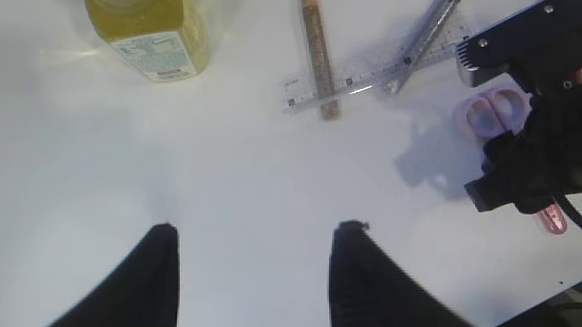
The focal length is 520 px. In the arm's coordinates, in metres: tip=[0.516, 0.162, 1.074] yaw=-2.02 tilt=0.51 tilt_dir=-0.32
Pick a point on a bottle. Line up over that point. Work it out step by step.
Bottle: pixel (141, 10)
Where the gripper would land: (275, 215)
Error right in the picture ≈ -0.075 m
Error up in the picture ≈ 0.121 m
Picture right, in the arm's axes = (cos(yaw), sin(yaw)) = (cos(-2.02), sin(-2.02)) = (-0.434, -0.901)
Picture up, in the arm's axes = (-sin(yaw), cos(yaw)) = (0.901, -0.434)
Move = error right · picture right + error up · picture up = -0.075 · (-0.434, -0.901) + 0.121 · (0.901, -0.434) = (0.142, 0.015) m
New position = tip + move = (0.516, 0.162) + (0.142, 0.015) = (0.658, 0.177) m
Length of the move = √(0.142² + 0.015²) = 0.143 m
Lined up already (within 0.02 m)? 0.143 ≥ 0.02, so no
